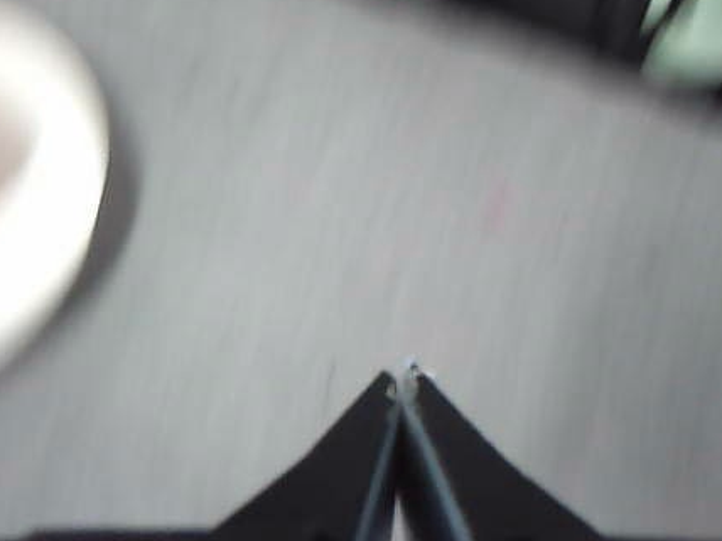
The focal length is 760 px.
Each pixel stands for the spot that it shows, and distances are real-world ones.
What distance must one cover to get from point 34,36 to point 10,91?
3.9 cm

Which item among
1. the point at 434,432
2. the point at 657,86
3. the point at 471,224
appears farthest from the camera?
the point at 657,86

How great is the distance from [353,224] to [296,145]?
0.189ft

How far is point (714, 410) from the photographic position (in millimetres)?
386

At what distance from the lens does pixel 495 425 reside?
37.4 cm

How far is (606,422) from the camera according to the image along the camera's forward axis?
1.242 feet

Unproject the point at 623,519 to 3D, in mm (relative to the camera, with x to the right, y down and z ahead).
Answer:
(125, 119, 361)

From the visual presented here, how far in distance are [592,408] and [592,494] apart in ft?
0.137

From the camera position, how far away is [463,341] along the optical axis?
15.34 inches

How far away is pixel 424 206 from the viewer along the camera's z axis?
418 mm

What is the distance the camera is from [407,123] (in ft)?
1.435

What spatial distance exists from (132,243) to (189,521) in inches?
5.49

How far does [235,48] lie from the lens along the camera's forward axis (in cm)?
44.6

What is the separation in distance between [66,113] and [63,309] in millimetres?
112

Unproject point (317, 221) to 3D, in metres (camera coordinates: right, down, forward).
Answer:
(-0.023, -0.026, 0.409)

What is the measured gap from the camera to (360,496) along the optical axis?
88 mm

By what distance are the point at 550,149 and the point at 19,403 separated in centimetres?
30.7

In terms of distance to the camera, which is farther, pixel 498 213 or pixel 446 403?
pixel 498 213

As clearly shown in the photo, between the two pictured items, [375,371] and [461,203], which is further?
[461,203]

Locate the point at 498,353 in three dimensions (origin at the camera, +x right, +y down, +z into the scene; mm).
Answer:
(71, 43, 389)

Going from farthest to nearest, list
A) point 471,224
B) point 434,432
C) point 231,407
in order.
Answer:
1. point 471,224
2. point 231,407
3. point 434,432

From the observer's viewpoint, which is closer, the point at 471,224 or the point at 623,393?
the point at 623,393

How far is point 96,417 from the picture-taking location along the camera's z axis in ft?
1.182
